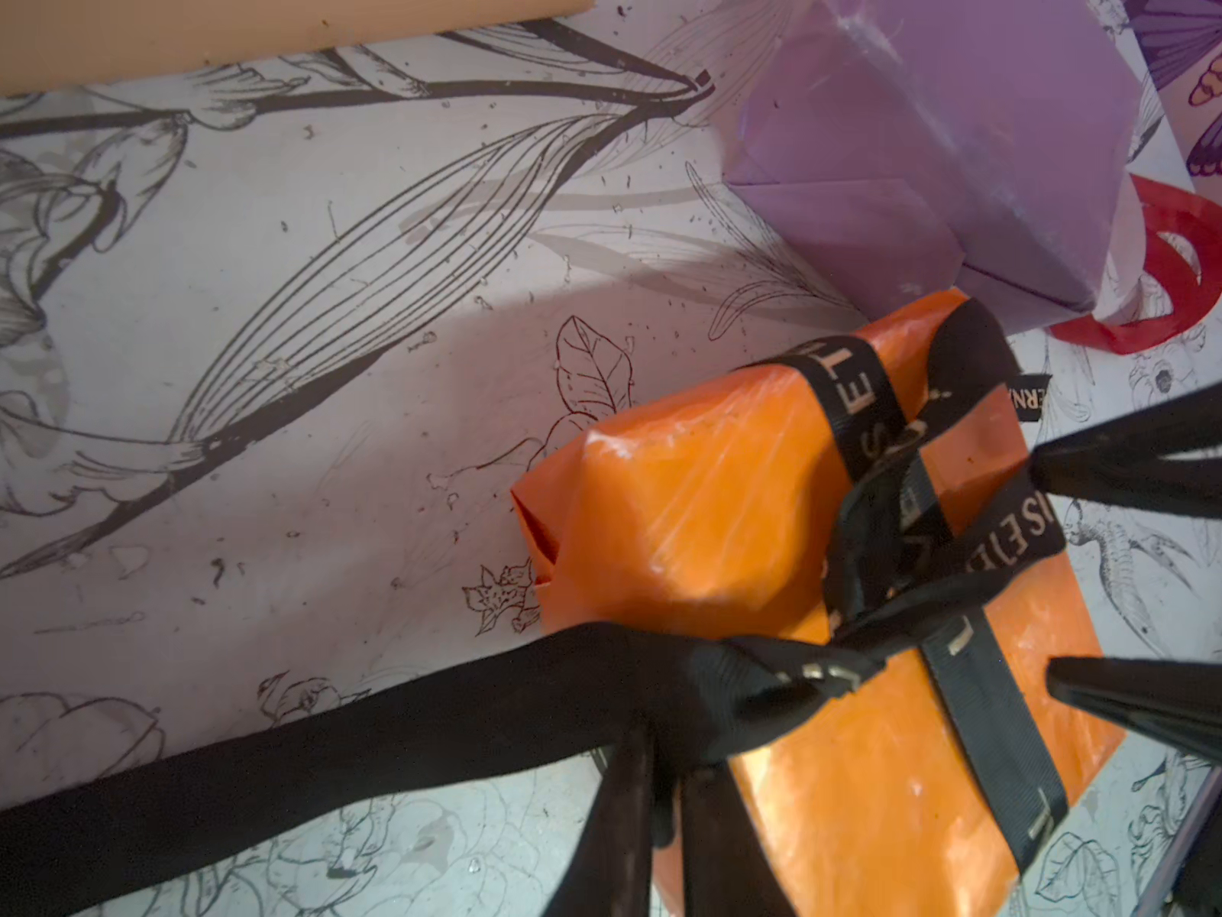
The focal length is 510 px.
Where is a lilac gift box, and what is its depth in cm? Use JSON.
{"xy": [938, 122], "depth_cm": 16.5}
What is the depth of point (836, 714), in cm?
10.6
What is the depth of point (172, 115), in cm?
14.5
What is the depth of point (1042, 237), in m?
0.18
